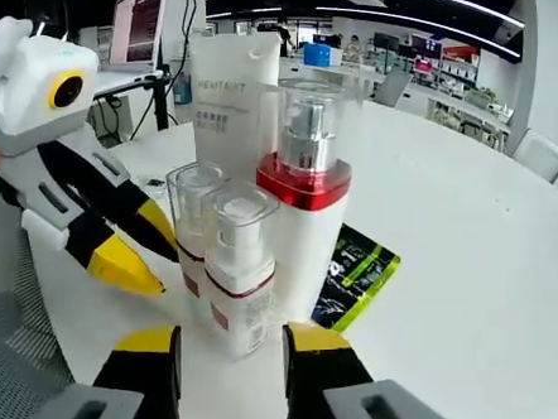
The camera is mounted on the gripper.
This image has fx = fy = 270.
Measured from the camera, the tube near (234, 95) is 0.120 m away.
Seen from the camera, the small bottle near (240, 270) lies at a depth of 0.113 m.
The camera is separated from point (282, 83) by 0.106 m.
The distance between the camera and the pump bottle near (306, 221) comes out to 0.112 m.
When point (200, 250) and point (92, 303) are compared by distance to the camera, the closer is point (200, 250).
From the viewpoint of this photo, point (177, 236) is 0.135 m away.
Between point (234, 35) and point (230, 152), the nearer to the camera turns out to be point (234, 35).
Measured from the camera, point (255, 67) is 0.109 m away.
